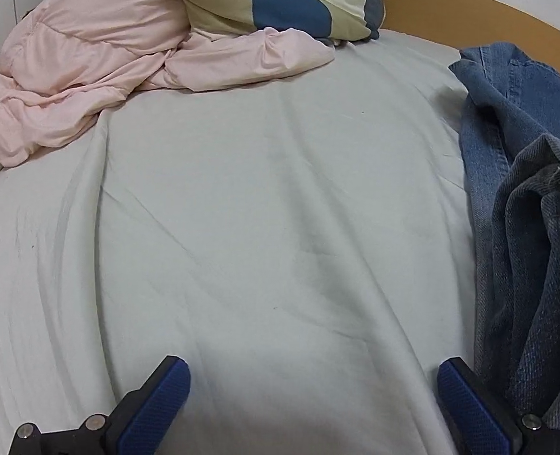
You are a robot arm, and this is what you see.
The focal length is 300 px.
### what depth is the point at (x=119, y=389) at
about 10.0 centimetres

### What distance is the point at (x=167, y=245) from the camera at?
about 15.7 centimetres

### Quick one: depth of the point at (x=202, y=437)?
about 8.7 centimetres

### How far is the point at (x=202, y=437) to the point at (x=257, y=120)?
about 24.5 centimetres

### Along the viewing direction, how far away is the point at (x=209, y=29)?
about 37.1 centimetres

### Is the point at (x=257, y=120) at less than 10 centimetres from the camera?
no

